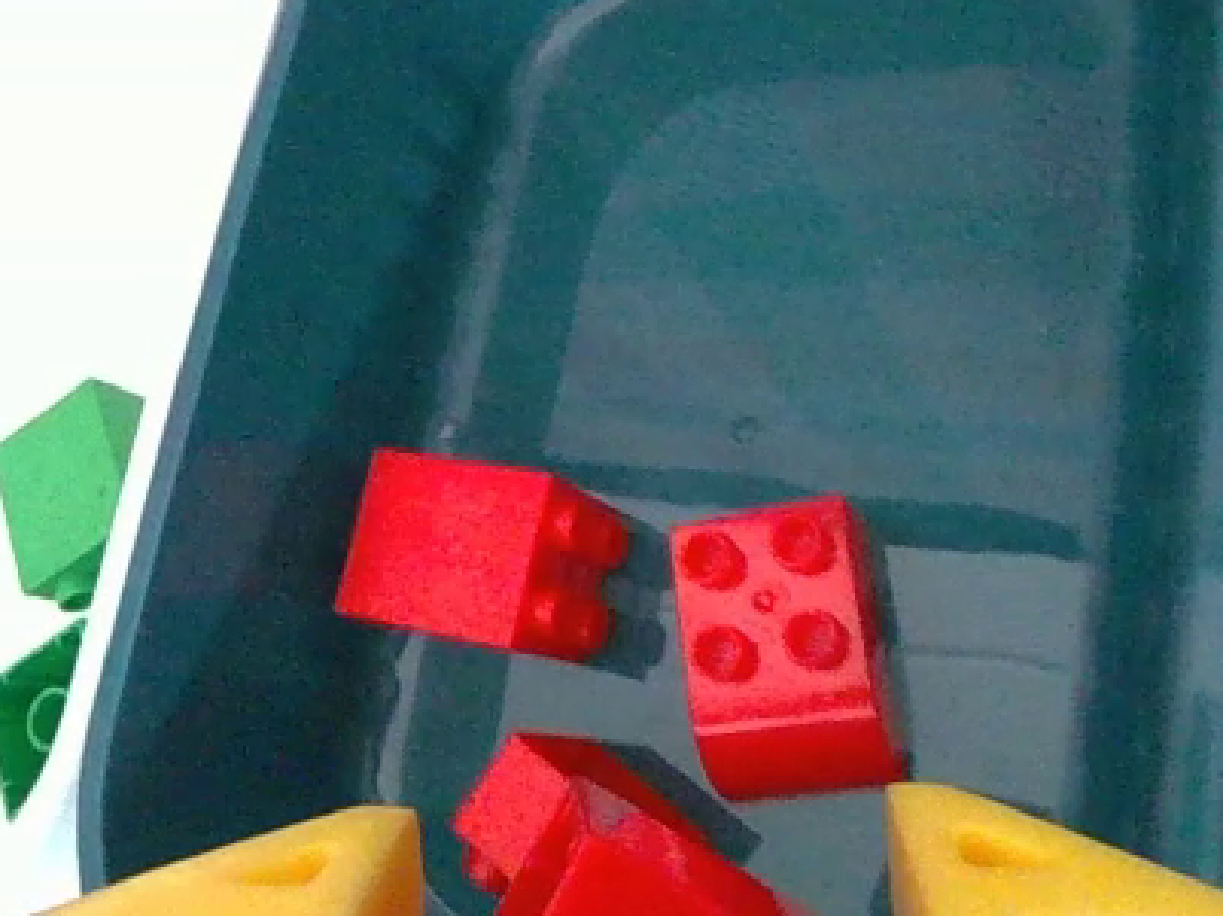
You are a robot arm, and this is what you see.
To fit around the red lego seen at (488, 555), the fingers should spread 3.2 cm.
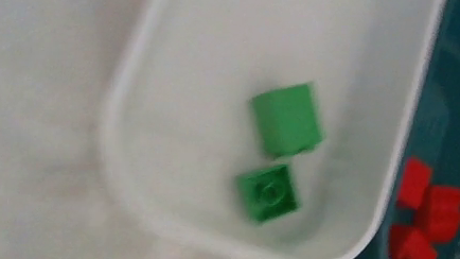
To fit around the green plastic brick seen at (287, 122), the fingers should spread 3.8 cm.
